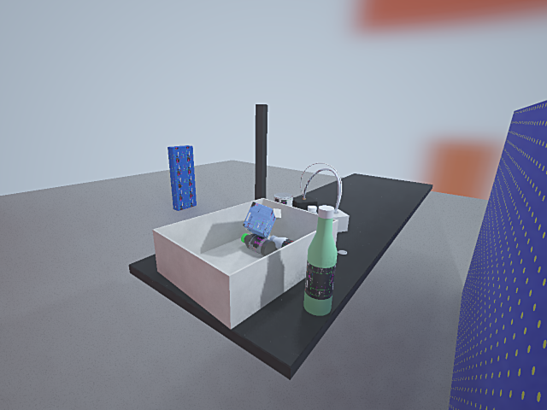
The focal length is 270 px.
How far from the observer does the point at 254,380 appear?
118.2 centimetres

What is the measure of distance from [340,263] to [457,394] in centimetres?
69.5

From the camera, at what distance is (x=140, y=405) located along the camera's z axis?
1.069 meters

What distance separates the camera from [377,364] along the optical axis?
1277 millimetres

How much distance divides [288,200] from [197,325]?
938 millimetres

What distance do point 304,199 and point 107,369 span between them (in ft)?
3.824

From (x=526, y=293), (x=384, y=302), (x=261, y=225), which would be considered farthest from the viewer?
(x=384, y=302)

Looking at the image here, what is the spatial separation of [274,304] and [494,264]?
76.8cm

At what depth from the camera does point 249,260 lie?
2.573 feet

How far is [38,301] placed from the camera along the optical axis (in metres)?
1.625

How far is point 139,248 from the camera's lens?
2.286m

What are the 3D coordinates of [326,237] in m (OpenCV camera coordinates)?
(0.103, 0.063, 0.535)

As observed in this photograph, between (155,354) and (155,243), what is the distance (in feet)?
2.954

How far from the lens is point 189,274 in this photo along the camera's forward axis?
60.2 cm

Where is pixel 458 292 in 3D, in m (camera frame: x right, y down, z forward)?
(1.241, 0.587, 1.828)

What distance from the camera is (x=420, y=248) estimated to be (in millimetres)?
2429

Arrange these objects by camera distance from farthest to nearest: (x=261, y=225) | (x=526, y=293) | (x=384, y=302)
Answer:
1. (x=384, y=302)
2. (x=261, y=225)
3. (x=526, y=293)

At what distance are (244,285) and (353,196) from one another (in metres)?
1.074

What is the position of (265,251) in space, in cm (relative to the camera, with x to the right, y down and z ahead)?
(-2.3, 13.4, 78.3)

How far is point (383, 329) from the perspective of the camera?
4.890 feet

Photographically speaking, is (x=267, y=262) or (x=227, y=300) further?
(x=267, y=262)

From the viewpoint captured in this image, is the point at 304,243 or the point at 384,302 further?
the point at 384,302

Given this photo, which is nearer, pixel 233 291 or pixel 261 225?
pixel 233 291
